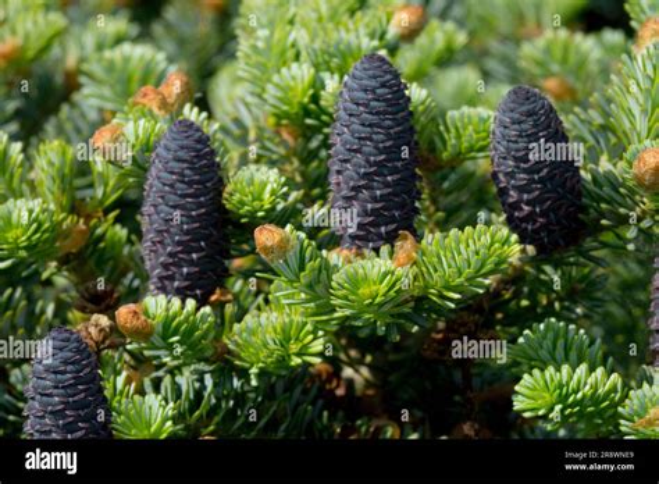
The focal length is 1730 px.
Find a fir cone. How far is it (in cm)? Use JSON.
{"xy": [373, 156], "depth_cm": 65.0}
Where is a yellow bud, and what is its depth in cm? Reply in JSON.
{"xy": [177, 91], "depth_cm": 71.8}
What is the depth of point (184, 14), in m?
0.918
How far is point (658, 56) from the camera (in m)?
0.677
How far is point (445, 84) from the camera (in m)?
0.846
